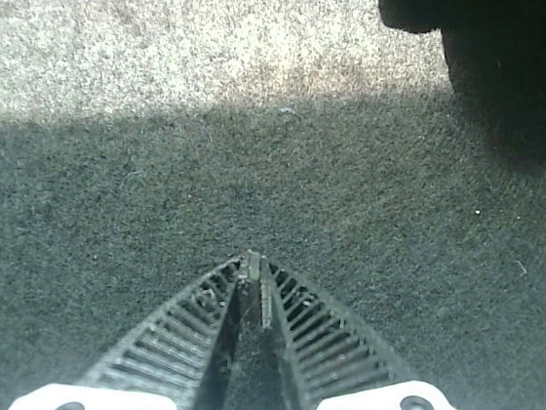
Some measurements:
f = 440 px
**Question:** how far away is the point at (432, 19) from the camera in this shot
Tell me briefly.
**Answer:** 14.9 centimeters, roughly.

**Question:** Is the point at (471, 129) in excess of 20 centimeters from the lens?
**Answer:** no

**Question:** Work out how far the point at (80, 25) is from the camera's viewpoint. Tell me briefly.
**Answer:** Looks like 15.8 centimeters.

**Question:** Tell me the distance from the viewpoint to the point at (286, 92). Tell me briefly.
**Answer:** The point at (286, 92) sits about 15.1 centimeters away.

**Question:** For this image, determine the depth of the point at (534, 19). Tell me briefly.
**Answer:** Close to 14.6 centimeters.

